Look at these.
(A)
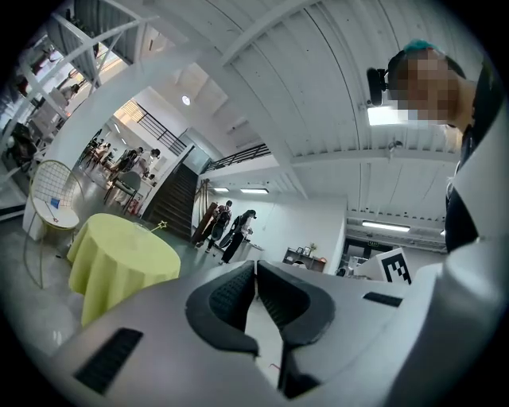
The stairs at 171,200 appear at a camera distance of 11 ft.
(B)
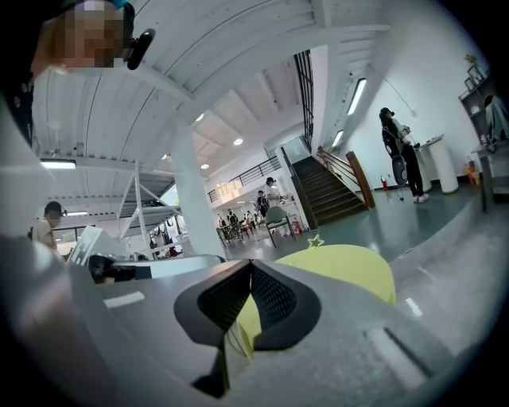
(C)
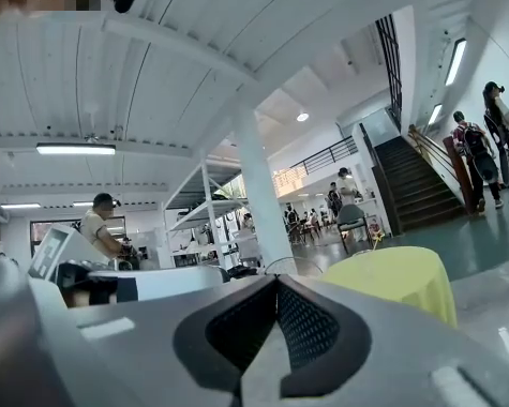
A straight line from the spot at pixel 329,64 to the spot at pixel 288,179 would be 17 ft long.
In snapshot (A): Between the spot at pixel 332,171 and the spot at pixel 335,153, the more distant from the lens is the spot at pixel 332,171.
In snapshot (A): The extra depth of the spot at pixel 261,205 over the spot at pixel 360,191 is 6 ft.
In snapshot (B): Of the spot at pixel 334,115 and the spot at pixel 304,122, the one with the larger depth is the spot at pixel 304,122.
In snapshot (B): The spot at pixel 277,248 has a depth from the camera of 7 ft.
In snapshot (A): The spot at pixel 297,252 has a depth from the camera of 8 ft.
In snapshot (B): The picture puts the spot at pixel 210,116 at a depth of 17 ft.
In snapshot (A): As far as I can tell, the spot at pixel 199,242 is 10 ft from the camera.
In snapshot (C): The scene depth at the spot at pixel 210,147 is 9 ft.
